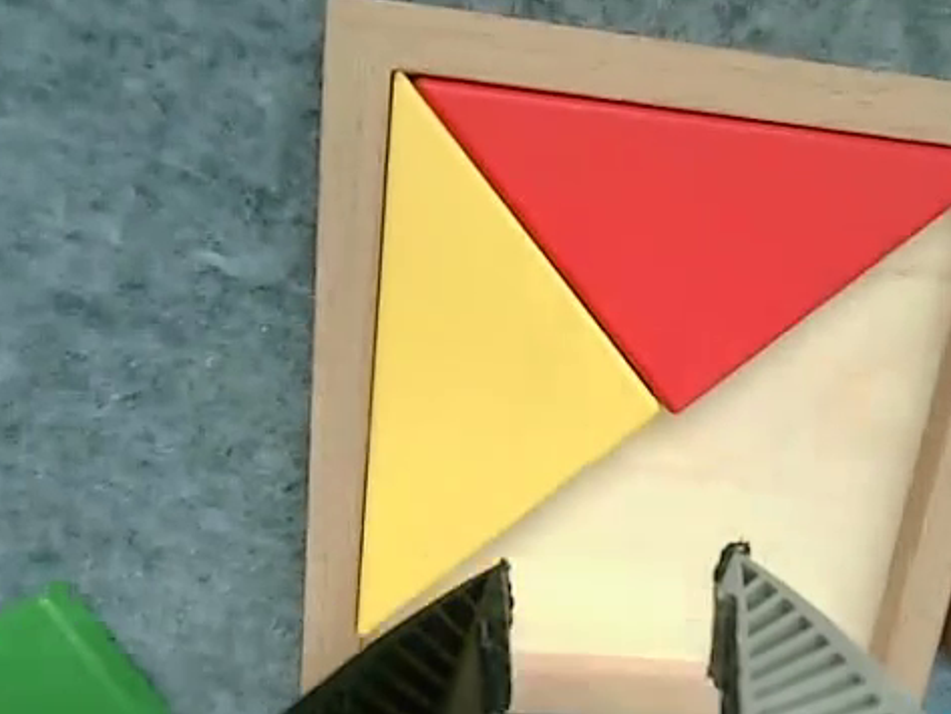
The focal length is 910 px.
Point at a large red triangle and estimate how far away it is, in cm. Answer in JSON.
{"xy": [718, 208], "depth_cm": 14.9}
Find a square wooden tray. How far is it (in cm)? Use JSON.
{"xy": [348, 338], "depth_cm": 15.3}
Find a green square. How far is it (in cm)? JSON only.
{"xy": [35, 692], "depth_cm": 16.8}
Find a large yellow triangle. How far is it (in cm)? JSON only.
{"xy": [467, 381], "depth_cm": 15.6}
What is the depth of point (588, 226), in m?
0.15
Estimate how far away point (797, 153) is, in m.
0.15
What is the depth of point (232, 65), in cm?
14.7
